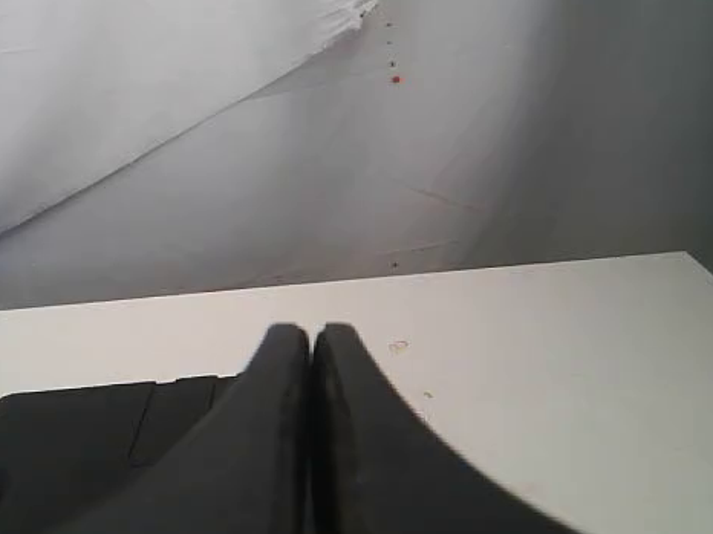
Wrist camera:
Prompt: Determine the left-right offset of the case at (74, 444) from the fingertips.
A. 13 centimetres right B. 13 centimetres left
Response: B. 13 centimetres left

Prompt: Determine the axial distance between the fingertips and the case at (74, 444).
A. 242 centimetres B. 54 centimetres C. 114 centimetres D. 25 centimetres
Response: D. 25 centimetres

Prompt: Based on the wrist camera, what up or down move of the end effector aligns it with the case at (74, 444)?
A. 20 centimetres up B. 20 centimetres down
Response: B. 20 centimetres down

